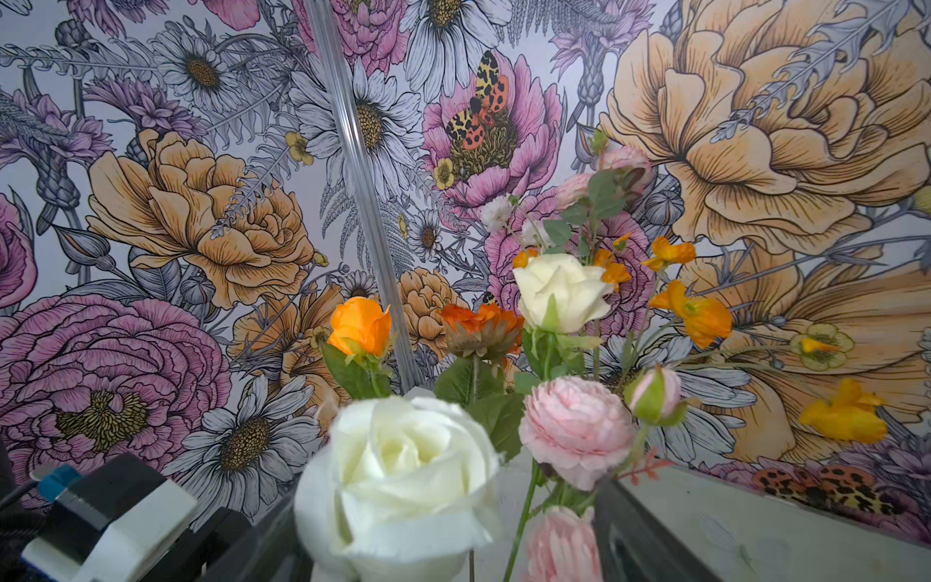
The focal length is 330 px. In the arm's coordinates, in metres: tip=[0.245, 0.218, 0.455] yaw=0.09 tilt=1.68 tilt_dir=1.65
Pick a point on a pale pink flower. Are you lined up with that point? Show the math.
Pale pink flower: at (564, 544)
Spot straight below the gripper: (459, 489)
Error right in the picture ~ 0.038 m
Error up in the picture ~ 0.043 m, after correcting for the viewing angle (in raw pixels, the point is below the landing spot)
Picture right, in the arm's axes = (cos(yaw), sin(yaw)) = (cos(0.09), sin(0.09)) = (0.996, 0.090)
Picture up, in the arm's axes = (-sin(yaw), cos(yaw)) = (-0.090, 0.996)
Move = error right * picture right + error up * picture up = 0.038 * (0.996, 0.090) + 0.043 * (-0.090, 0.996) = (0.034, 0.046) m
Goal = tip + move = (0.245, 0.218) + (0.034, 0.046) = (0.279, 0.264) m
Length of the move = sqrt(0.034**2 + 0.046**2) = 0.057 m
Lined up (within 0.02 m)? 0.057 >= 0.02, so no
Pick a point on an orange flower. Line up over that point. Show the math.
Orange flower: at (360, 322)
Spot straight below the gripper: (459, 489)
Error right in the picture ~ -0.100 m
Error up in the picture ~ 0.209 m
Picture right, in the arm's axes = (cos(yaw), sin(yaw)) = (cos(0.09), sin(0.09)) = (0.996, 0.090)
Picture up, in the arm's axes = (-sin(yaw), cos(yaw)) = (-0.090, 0.996)
Move = error right * picture right + error up * picture up = -0.100 * (0.996, 0.090) + 0.209 * (-0.090, 0.996) = (-0.118, 0.199) m
Goal = tip + move = (0.245, 0.218) + (-0.118, 0.199) = (0.127, 0.417) m
Length of the move = sqrt((-0.118)**2 + 0.199**2) = 0.231 m
Already lined up (within 0.02 m)? 0.231 >= 0.02, so no
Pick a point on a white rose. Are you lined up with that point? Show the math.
White rose: at (554, 275)
Spot straight below the gripper: (459, 489)
Error right in the picture ~ 0.074 m
Error up in the picture ~ 0.172 m
Picture right, in the arm's axes = (cos(yaw), sin(yaw)) = (cos(0.09), sin(0.09)) = (0.996, 0.090)
Picture up, in the arm's axes = (-sin(yaw), cos(yaw)) = (-0.090, 0.996)
Move = error right * picture right + error up * picture up = 0.074 * (0.996, 0.090) + 0.172 * (-0.090, 0.996) = (0.058, 0.178) m
Goal = tip + move = (0.245, 0.218) + (0.058, 0.178) = (0.303, 0.396) m
Length of the move = sqrt(0.058**2 + 0.178**2) = 0.187 m
Lined up (within 0.02 m)? 0.187 >= 0.02, so no
